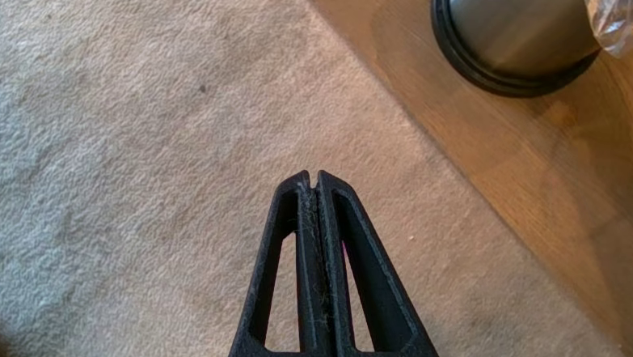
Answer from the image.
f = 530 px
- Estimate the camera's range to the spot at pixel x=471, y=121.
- The camera is 73.1 centimetres from the spot at pixel x=471, y=121.
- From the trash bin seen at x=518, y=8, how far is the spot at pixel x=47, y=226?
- About 61.8 centimetres, straight-line.
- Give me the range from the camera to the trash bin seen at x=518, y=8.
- Depth: 62.0 centimetres.
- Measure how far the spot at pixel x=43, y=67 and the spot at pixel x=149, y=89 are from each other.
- That's roughly 14.6 centimetres.
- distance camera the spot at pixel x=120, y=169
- Roughly 66.9 centimetres.
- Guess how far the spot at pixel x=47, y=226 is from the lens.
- 64.7 centimetres from the camera.
